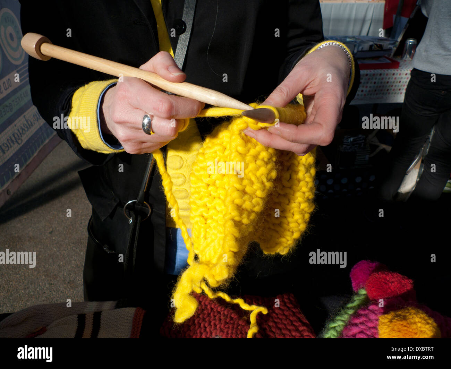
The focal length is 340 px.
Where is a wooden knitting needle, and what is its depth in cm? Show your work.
Pixel: (118, 70)
Endpoints: (22, 41), (273, 113)
Size in the image = √((273 − 22)² + (113 − 41)²) = 261 px
True size ≈ 31.7 cm
Distance from the camera = focal length × true size / size in the image = 340 × 31.7 / 261 = 41.3 cm
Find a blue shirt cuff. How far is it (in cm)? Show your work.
Pixel: (99, 120)
Endpoints: (102, 91), (108, 147)
Size in the image = √((108 − 102)² + (147 − 91)²) = 56 px
True size ≈ 7.8 cm
Distance from the camera = focal length × true size / size in the image = 340 × 7.8 / 56 = 47.4 cm
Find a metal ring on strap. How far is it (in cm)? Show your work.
Pixel: (135, 201)
Endpoints: (123, 210), (151, 211)
Size in the image = √((151 − 123)² + (211 − 210)²) = 28 px
True size ≈ 4.6 cm
Distance from the camera = focal length × true size / size in the image = 340 × 4.6 / 28 = 55.9 cm
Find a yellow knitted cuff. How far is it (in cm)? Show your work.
Pixel: (88, 116)
Endpoints: (87, 85), (91, 149)
Size in the image = √((91 − 87)² + (149 − 85)²) = 64 px
True size ≈ 8.7 cm
Distance from the camera = focal length × true size / size in the image = 340 × 8.7 / 64 = 46.2 cm
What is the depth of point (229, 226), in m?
0.441
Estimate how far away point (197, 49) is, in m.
0.501
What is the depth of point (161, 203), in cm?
55.1
